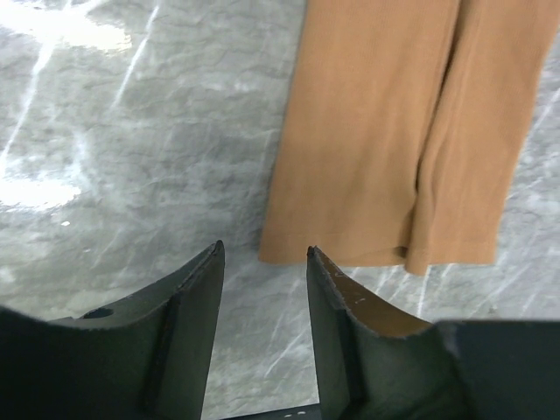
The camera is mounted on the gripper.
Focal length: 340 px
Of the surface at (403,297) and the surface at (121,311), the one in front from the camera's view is the surface at (121,311).
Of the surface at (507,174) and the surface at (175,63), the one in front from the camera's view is the surface at (175,63).
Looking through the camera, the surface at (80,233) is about 162 mm away.
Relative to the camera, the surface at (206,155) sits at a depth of 174 mm.
